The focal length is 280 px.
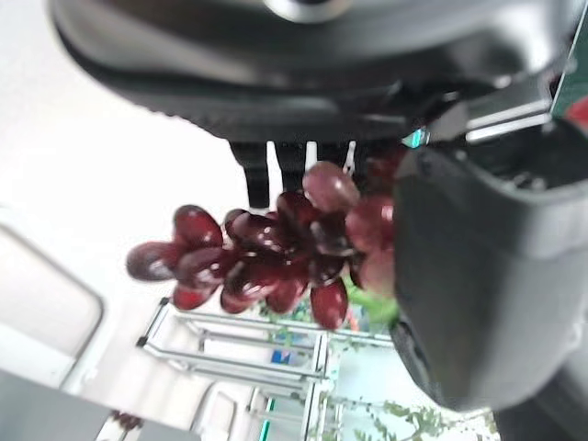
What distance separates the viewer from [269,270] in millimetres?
127

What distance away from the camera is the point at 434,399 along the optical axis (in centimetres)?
9.3

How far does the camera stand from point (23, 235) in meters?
0.656

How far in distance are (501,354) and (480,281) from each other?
0.019 metres

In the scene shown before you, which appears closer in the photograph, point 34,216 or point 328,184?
point 328,184

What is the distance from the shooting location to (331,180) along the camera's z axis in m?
0.113

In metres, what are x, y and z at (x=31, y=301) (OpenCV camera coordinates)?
(-0.676, 0.174, 0.680)

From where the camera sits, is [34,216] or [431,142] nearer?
[431,142]

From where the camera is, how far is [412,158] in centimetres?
6.5

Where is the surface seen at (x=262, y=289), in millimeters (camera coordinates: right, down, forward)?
(-21, 27, 125)

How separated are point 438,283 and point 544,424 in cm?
8.0

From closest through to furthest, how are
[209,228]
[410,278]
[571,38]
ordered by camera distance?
[571,38] < [410,278] < [209,228]

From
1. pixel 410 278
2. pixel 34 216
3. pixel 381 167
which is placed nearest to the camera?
pixel 410 278

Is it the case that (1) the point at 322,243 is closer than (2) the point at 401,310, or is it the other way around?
(2) the point at 401,310

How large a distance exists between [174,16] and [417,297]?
82 mm

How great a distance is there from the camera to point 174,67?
5.2 centimetres

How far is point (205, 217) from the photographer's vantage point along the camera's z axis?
0.137m

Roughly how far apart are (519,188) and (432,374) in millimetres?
66

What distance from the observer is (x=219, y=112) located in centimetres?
6.3

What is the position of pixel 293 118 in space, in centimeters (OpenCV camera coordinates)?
(-0.3, -2.6, 6.4)

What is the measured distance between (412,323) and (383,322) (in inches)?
1.47

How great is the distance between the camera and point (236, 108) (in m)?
0.061

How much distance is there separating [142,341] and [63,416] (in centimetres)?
70.9
